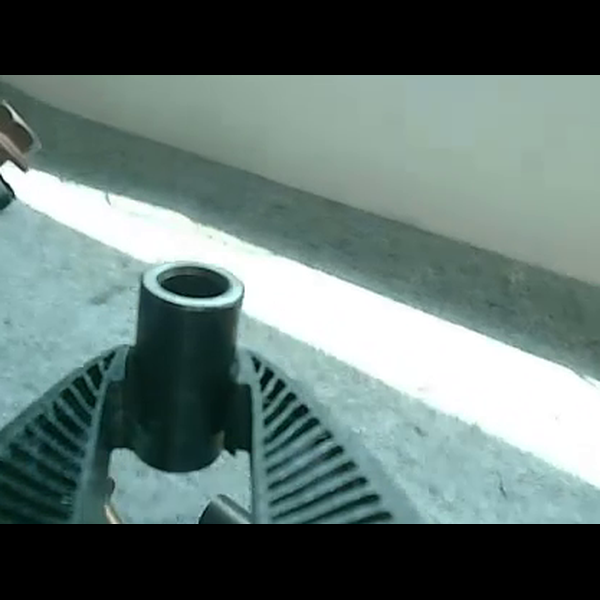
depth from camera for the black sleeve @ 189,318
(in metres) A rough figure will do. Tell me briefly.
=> Measured from the camera, the black sleeve @ 189,318 is 0.11 meters away.
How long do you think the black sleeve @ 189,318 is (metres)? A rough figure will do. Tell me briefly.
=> The longest visible dimension of the black sleeve @ 189,318 is 0.04 meters.
